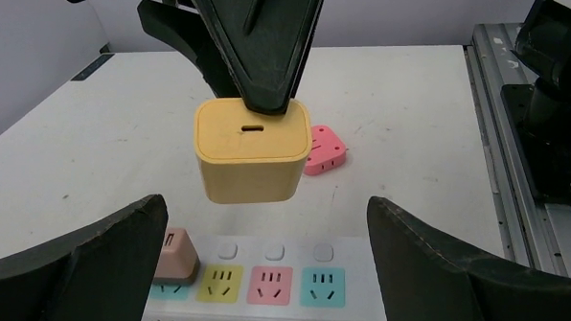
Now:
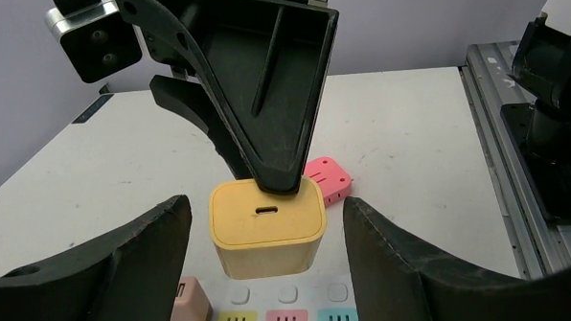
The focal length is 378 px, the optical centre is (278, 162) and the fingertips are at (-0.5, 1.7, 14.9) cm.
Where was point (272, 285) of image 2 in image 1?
[259, 242]
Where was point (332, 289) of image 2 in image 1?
[319, 250]
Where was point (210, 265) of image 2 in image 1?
[200, 222]
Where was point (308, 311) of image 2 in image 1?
[293, 269]
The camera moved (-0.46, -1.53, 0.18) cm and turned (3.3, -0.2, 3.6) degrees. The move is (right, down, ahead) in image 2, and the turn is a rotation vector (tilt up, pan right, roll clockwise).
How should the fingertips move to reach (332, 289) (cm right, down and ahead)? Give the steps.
In image 1: (319, 250)
Lens distortion: small
With the camera's turn undone = (319, 250) rotated by (-3.3, 0.2, -3.6) degrees = (327, 270)
Disparity in y = 270 − 289 = -19 px
Pixels from centre = 270 − 162 = 108 px
Depth = (focal length × move down − pixels from centre × move ahead) ÷ disparity = (378 × (-1.53) − 108 × 0.18) ÷ (-19) = (-578.34 − 19.44) ÷ (-19) = -597.78 ÷ (-19) = 31.5 cm
Right of the camera = (x − centre x) × depth ÷ focal length = (332 − 278) × 31.5 ÷ 378 = 4.5 cm
Down from the camera = (y − centre y) × depth ÷ focal length = (289 − 162) × 31.5 ÷ 378 = 10.6 cm
From the fingertips = (right, down, depth) − fingertips = (4.5, 10.6, 31.5) − (-0.5, 1.7, 14.9) = (5.0, 8.9, 16.6) cm
If I closed now, would that point be between the fingertips? no
